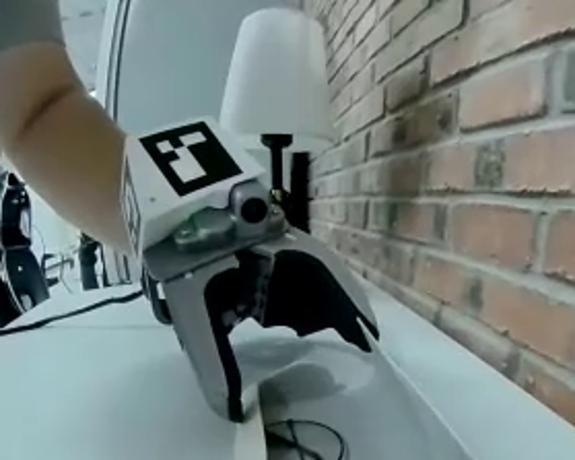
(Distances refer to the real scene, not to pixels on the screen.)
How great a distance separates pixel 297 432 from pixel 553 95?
283 mm

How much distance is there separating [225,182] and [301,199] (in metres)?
0.888

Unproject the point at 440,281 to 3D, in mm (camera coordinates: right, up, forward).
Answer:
(162, -50, 309)

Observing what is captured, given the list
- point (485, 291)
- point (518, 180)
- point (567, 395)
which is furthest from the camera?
point (485, 291)

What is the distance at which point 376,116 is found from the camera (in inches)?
20.12

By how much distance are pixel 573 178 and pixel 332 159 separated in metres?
0.648

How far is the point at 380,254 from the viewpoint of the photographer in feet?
1.592

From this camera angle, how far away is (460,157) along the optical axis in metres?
0.284

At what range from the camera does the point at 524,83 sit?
0.659ft

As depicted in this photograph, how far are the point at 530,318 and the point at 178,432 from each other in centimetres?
26.3

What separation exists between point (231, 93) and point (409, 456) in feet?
1.506

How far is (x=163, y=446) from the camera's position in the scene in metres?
0.169

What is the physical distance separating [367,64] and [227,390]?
57.4 centimetres

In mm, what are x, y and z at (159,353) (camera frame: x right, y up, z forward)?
(-134, -113, 311)

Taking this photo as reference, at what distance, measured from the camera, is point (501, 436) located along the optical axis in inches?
4.79

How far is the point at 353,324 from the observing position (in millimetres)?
213

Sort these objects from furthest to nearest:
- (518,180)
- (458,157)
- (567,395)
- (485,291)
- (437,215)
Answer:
1. (437,215)
2. (458,157)
3. (485,291)
4. (518,180)
5. (567,395)

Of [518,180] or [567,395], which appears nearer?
[567,395]

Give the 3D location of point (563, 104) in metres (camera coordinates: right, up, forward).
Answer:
(0.171, 0.104, 0.164)

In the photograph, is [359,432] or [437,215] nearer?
[359,432]

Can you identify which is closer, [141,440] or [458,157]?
[141,440]

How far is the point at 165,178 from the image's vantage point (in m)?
0.208

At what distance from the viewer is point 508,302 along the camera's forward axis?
20.3cm
